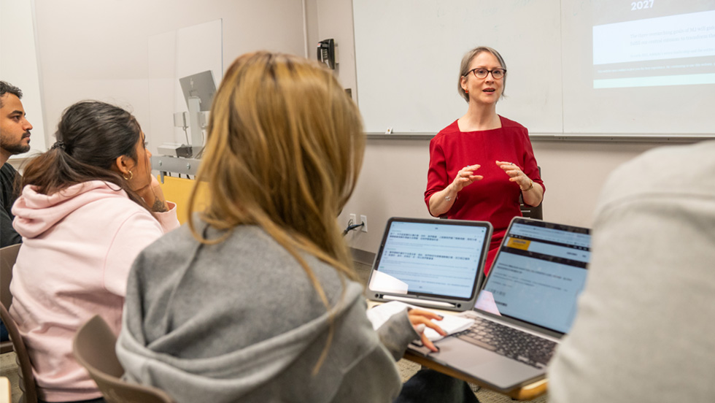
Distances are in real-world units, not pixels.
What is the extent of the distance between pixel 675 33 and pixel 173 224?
2259 millimetres

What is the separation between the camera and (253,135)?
88cm

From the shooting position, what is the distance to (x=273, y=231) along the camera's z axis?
866mm

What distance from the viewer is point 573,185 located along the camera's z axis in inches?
115

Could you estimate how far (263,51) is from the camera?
97 cm

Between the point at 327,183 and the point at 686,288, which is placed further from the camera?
the point at 327,183

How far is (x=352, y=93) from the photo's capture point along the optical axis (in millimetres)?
4426

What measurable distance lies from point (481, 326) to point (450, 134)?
45.2 inches

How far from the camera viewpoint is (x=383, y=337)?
1.15 metres

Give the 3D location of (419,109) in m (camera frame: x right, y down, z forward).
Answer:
(0.42, -0.62, 3.76)

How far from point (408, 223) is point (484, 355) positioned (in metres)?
0.49

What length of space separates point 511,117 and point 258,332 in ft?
8.77

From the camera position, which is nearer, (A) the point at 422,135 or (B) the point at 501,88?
(B) the point at 501,88

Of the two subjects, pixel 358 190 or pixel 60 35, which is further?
pixel 358 190

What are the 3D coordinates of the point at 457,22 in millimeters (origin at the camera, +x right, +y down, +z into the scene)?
(607, -1084, 3375)

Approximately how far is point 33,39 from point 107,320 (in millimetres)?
2884

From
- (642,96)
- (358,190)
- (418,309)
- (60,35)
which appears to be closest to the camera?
(418,309)

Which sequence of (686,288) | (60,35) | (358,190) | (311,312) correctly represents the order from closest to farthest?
(686,288) < (311,312) < (60,35) < (358,190)

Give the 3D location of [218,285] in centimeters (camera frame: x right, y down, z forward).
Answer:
(-21, 13, 84)

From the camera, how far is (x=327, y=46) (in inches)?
175

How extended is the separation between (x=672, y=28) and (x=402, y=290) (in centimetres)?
184

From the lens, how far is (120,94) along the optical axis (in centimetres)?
391

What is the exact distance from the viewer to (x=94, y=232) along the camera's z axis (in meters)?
1.43
